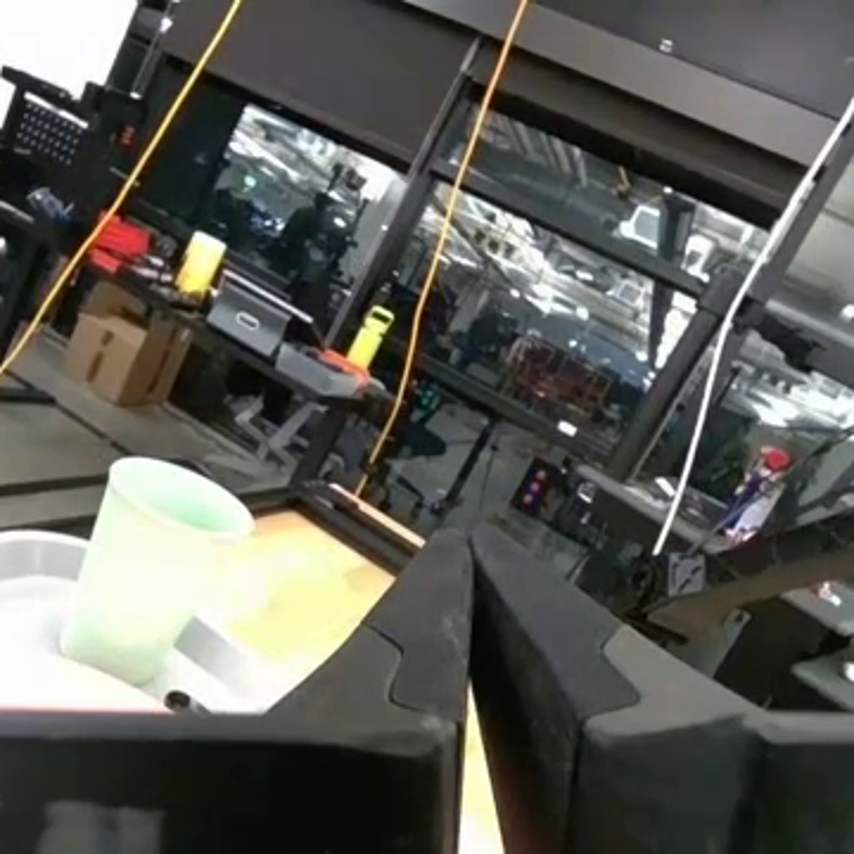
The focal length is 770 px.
need width of the cup at 148,506
[millimetres] A rough figure will do. Number only.

65

How far back from the lens is the cup at 148,506? [millimetres] A rough figure will do. Number only.

418

I'd like the real length of the cup at 148,506, please. [millimetres] A rough figure will do. Number only.

116

